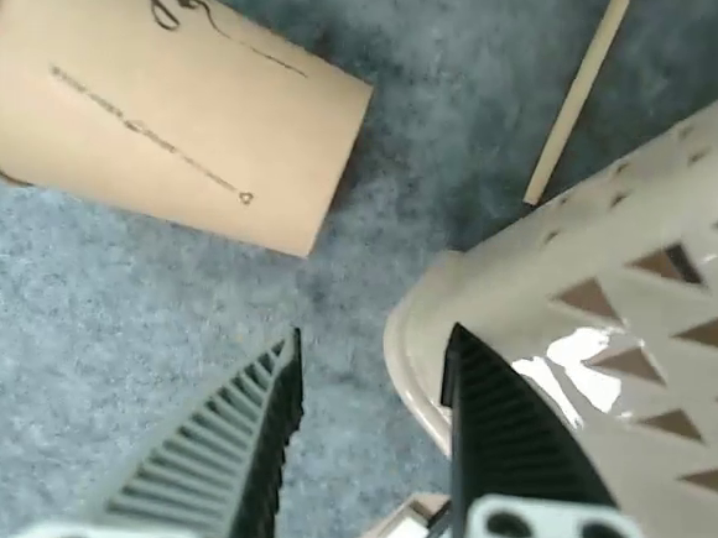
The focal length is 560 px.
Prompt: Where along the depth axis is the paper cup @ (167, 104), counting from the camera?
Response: 13.3 centimetres.

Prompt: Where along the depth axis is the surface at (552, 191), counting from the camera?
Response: 18.6 centimetres.

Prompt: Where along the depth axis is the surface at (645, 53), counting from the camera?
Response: 17.6 centimetres.

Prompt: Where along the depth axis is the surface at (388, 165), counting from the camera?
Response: 19.0 centimetres.

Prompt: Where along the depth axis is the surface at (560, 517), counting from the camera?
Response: 7.5 centimetres.

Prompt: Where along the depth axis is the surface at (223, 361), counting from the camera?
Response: 20.8 centimetres.

